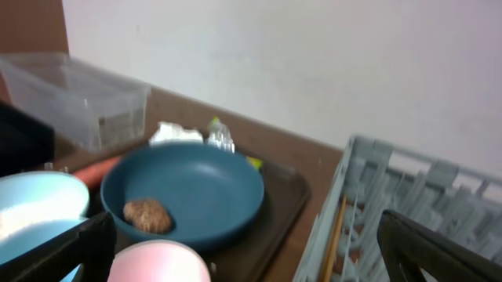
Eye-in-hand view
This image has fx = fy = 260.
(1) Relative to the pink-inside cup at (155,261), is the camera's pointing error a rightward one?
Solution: yes
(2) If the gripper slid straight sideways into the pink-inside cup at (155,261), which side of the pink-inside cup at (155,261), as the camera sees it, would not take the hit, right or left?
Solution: left
